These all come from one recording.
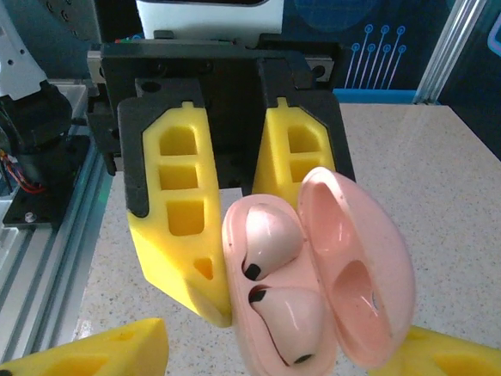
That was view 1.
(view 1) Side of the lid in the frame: right.
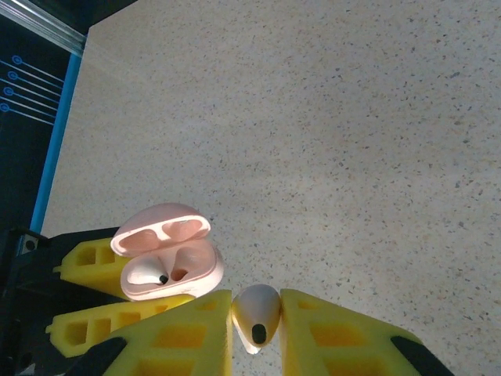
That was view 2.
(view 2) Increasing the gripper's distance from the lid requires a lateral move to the right.
